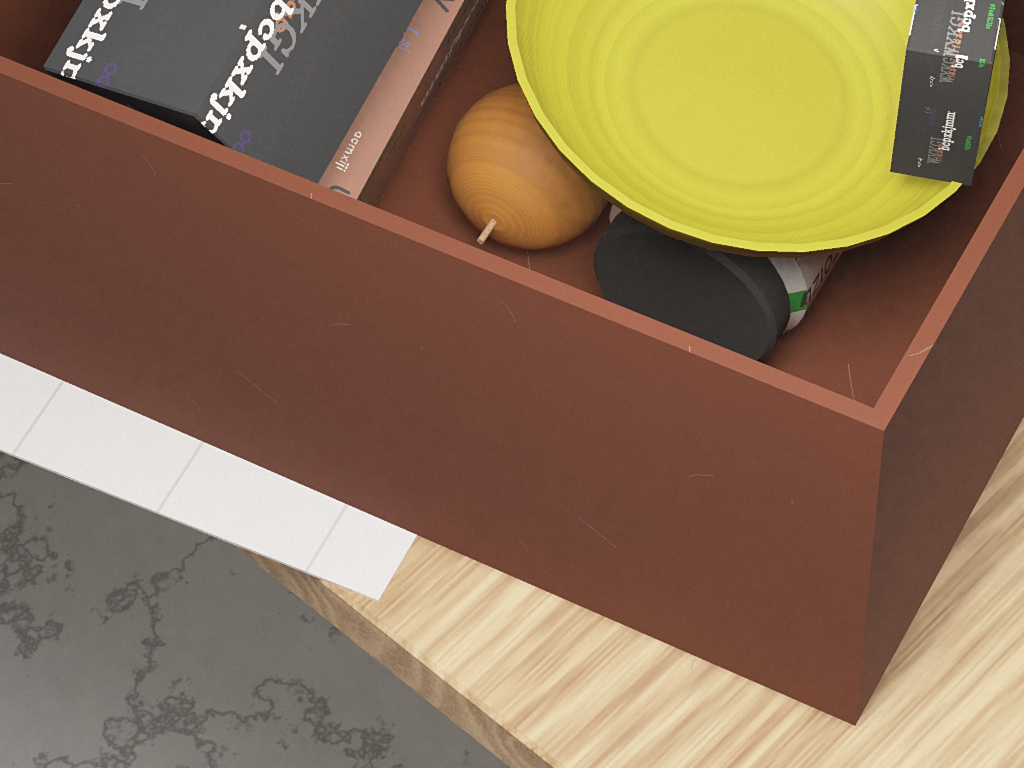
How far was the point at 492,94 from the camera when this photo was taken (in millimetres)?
1200

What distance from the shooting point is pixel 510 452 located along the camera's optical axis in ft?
3.558

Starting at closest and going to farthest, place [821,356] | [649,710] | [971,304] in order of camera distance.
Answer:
[971,304]
[649,710]
[821,356]

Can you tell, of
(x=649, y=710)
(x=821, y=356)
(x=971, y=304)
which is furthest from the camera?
(x=821, y=356)

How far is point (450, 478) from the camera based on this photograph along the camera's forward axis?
1117mm

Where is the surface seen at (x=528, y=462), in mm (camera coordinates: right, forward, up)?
(5, 1084, -25)

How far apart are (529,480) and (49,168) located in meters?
0.187

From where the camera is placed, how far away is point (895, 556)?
3.475 feet

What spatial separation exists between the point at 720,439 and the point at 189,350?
0.702 feet

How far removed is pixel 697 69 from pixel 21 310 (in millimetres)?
252

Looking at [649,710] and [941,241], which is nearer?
[649,710]

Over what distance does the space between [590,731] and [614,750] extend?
0.011m

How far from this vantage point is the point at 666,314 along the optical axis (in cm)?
117.2

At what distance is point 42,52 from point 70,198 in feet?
0.606

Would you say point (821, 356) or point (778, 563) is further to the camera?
point (821, 356)

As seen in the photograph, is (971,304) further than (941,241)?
No

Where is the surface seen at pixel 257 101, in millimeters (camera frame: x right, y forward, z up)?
(-81, 1063, 90)

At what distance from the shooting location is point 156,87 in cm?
105.7

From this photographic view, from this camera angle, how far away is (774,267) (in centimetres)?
114.2

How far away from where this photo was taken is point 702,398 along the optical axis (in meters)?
1.005

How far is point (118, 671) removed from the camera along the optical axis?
1.892 meters

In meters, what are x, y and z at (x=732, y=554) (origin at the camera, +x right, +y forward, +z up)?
(0.070, 1.064, -0.054)

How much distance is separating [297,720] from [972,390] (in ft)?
2.827
